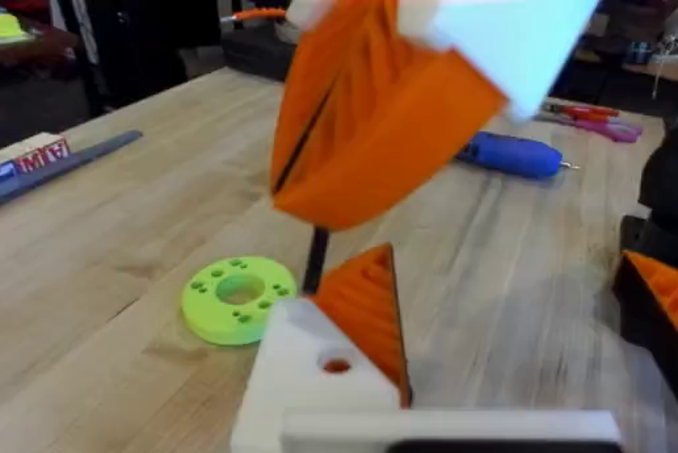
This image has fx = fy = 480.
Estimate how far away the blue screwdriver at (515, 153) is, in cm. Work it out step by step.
Real size ≈ 4.3 cm
Edge pixels: (510, 173), (519, 139)
Size in pixels = √((519 − 510)² + (173 − 139)²) = 35 px
Distance = focal length × real size / size in pixels = 480 × 4.3 / 35 = 59.0 cm
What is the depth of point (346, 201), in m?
0.11
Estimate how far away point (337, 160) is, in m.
0.10
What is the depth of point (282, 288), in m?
0.39
